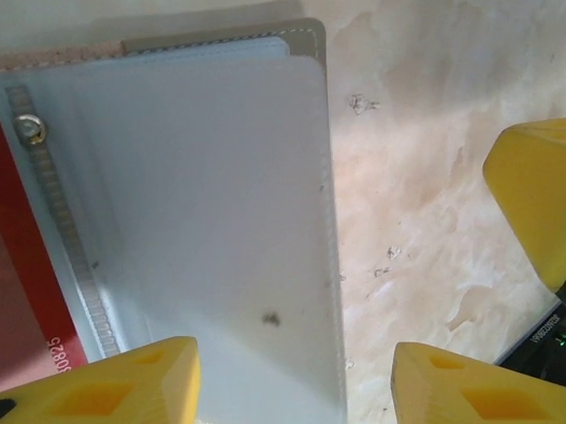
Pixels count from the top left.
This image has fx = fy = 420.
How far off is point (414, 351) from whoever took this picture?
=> Point (414, 351) has a depth from the camera of 8 cm.
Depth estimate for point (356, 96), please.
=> Point (356, 96) is at a depth of 15 cm.
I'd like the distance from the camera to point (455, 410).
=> By my estimate, point (455, 410) is 6 cm from the camera.
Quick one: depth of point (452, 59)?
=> Point (452, 59) appears at a camera distance of 18 cm.
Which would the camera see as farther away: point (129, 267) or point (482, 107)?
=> Measured from the camera, the farther of point (129, 267) and point (482, 107) is point (482, 107).
